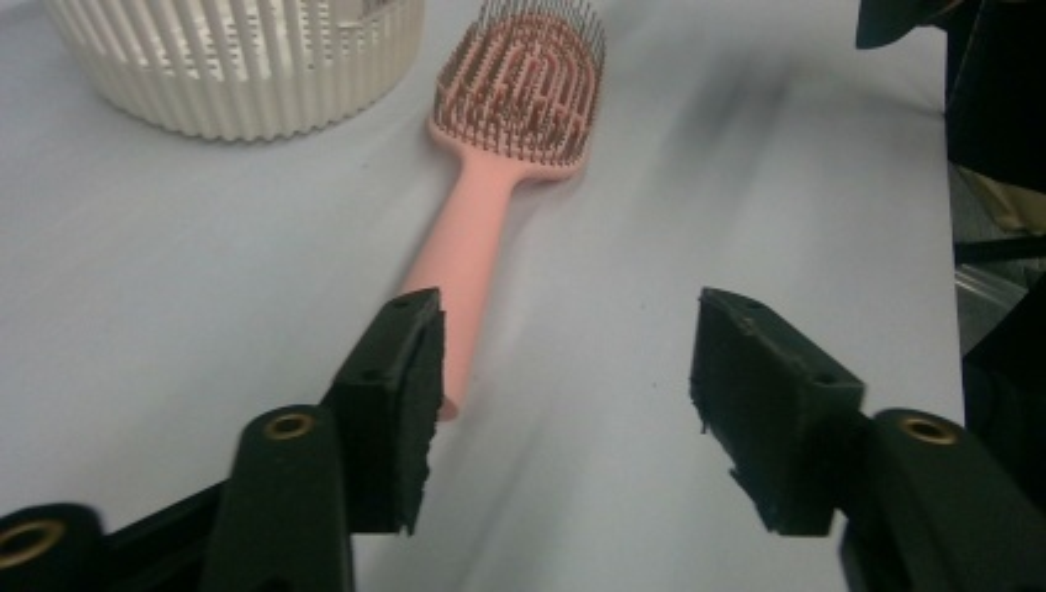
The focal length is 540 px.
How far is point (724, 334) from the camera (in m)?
0.091
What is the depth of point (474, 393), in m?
0.177
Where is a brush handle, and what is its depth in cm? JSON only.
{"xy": [455, 260], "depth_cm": 17.5}
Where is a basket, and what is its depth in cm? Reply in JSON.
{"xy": [228, 67], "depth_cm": 18.4}
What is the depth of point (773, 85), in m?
0.327
